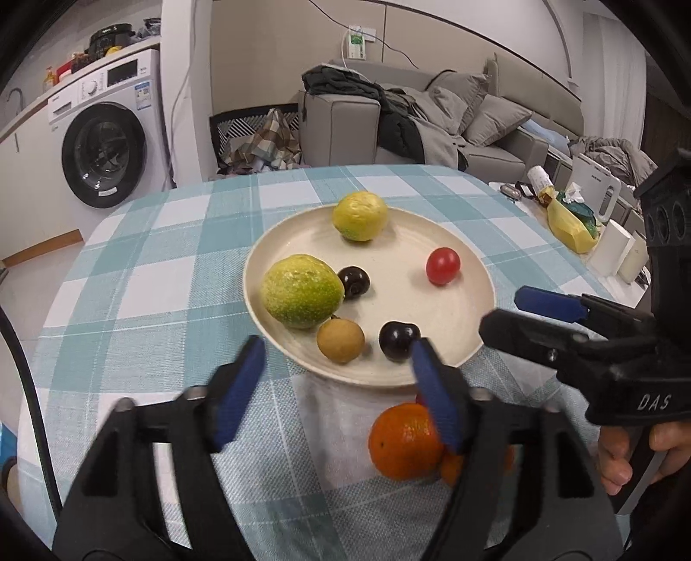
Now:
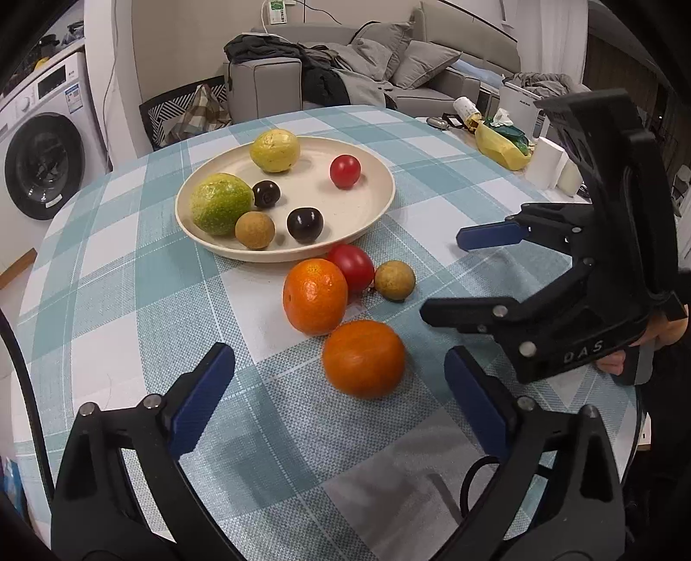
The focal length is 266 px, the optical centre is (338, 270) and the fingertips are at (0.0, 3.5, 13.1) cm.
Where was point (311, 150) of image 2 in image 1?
[401, 227]
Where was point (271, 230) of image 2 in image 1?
[360, 344]
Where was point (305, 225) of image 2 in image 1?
[400, 341]
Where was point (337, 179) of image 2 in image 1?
[434, 275]
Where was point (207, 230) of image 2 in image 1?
[282, 321]
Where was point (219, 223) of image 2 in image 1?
[299, 321]
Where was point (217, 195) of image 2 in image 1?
[302, 290]
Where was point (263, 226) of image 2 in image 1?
[353, 341]
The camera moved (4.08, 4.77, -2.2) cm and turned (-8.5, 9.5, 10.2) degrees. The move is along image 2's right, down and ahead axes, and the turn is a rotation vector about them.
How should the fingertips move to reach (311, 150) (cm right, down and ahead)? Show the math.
Same point in image 1: (401, 227)
Lens distortion: too large to triangulate
Depth: about 28.7 cm
Right of the camera: about -3.2 cm
Down from the camera: about -13.9 cm
From the fingertips = (right, down, depth) - fingertips = (-3.2, -13.9, 28.7) - (0.0, 3.5, 13.1) = (-3.2, -17.4, 15.6) cm
Would closing now pinch that exact spot? no
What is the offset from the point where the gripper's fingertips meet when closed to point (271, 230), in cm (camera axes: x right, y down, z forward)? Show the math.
Same point in image 1: (360, 344)
Lens distortion: small
Corrected for the turn = (360, 344) rotated by (8.5, -9.5, -10.2) degrees = (325, 302)
Disparity in y = 302 - 230 = 72 px
Pixels from centre = 302 - 270 = 32 px
Depth = (focal length * move down - pixels from centre * move ahead) / disparity = (266 * 4.77 - 32 * (-2.2)) / 72 = (1268.82 - (-70.4)) / 72 = 1339.22 / 72 = 18.6 cm
Right of the camera: about -4.8 cm
Down from the camera: about -2.9 cm
From the fingertips = (right, down, depth) - fingertips = (-4.8, -2.9, 18.6) - (0.0, 3.5, 13.1) = (-4.8, -6.4, 5.5) cm
Would closing now pinch that exact spot? no
